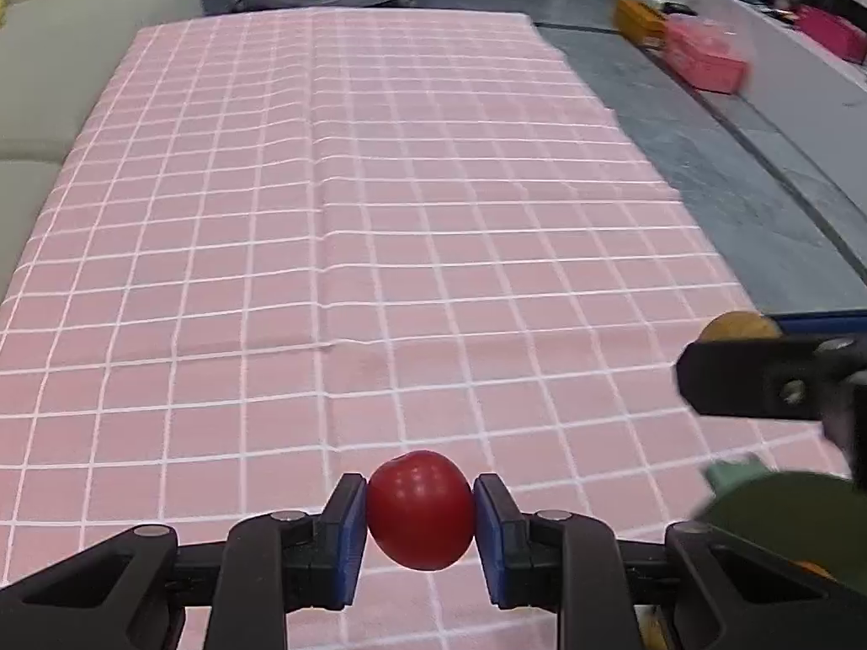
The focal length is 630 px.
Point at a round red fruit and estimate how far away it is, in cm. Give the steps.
Location: (422, 509)
Edge pixels: (420, 450), (420, 570)
Apparent size = 570 - 450 = 120 px
Physical size ~ 2.8 cm
Distance = focal length * physical size / apparent size = 630 * 2.8 / 120 = 14.7 cm
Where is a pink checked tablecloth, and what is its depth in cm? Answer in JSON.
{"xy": [358, 183], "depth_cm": 53.5}
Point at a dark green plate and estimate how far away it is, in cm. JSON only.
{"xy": [846, 546], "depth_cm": 26.7}
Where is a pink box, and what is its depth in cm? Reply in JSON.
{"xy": [707, 53], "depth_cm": 173.3}
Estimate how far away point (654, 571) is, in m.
0.091
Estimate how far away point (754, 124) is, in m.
1.687
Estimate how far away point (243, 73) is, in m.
0.697
